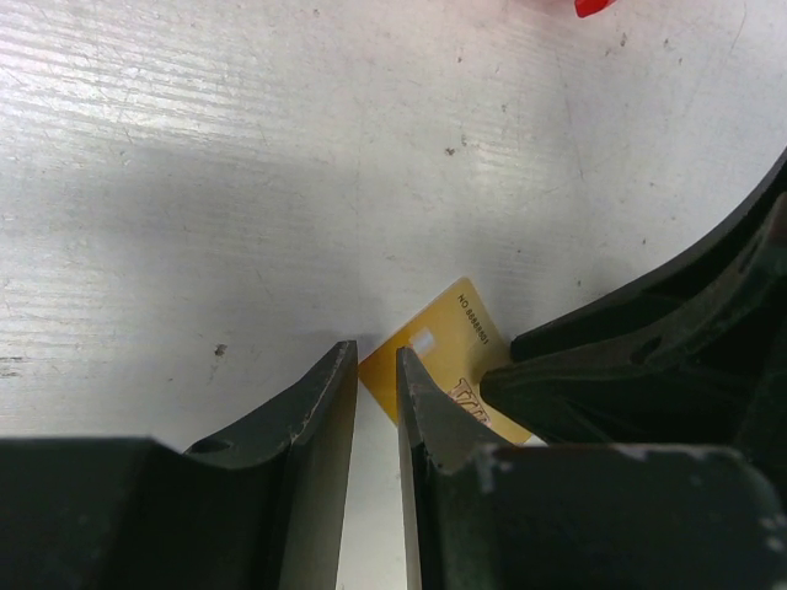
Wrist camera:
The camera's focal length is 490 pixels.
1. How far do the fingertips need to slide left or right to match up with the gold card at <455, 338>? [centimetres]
2.9 cm right.
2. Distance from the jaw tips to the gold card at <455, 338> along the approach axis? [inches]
0.9 in more.
